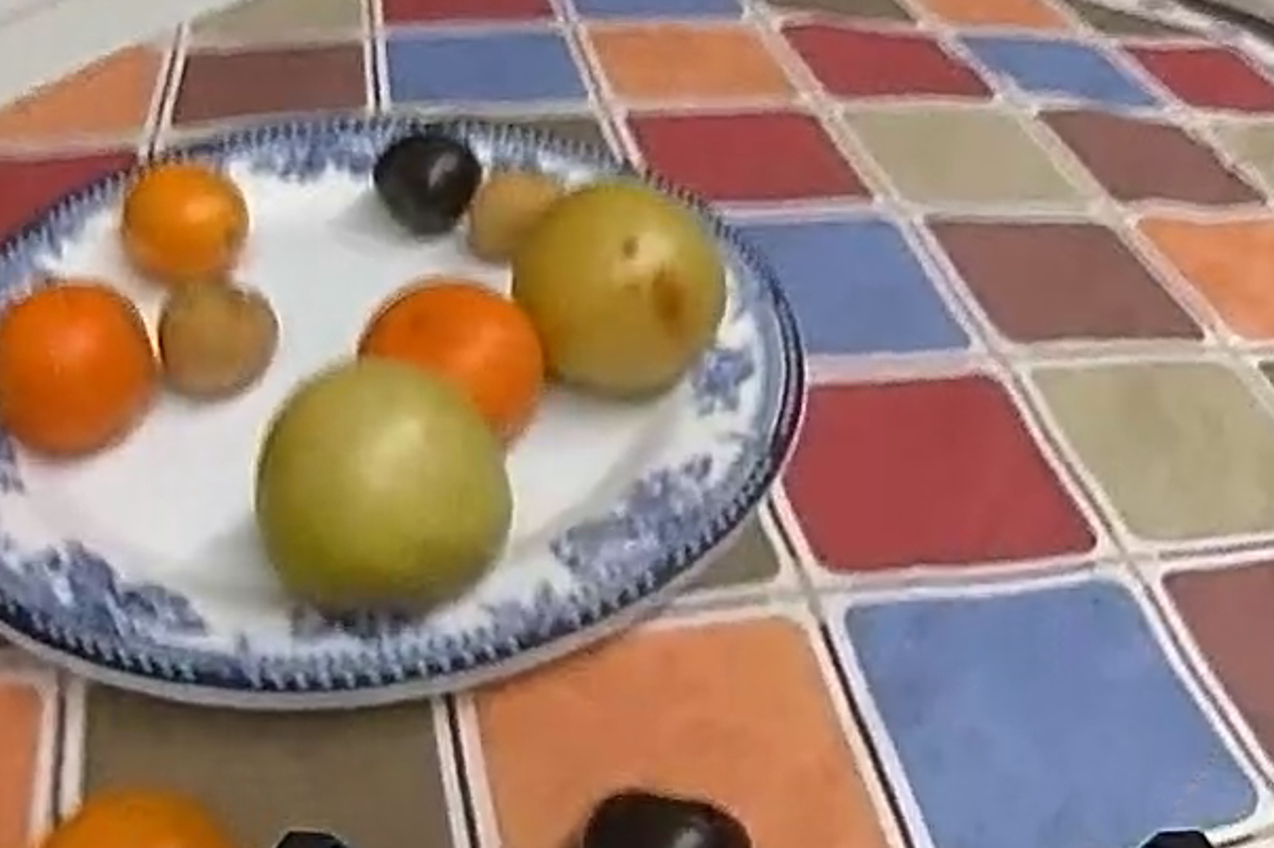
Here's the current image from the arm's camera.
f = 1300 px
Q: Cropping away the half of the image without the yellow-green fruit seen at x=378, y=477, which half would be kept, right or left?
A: Left.
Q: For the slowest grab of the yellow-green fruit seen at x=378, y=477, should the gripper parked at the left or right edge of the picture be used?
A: Right.
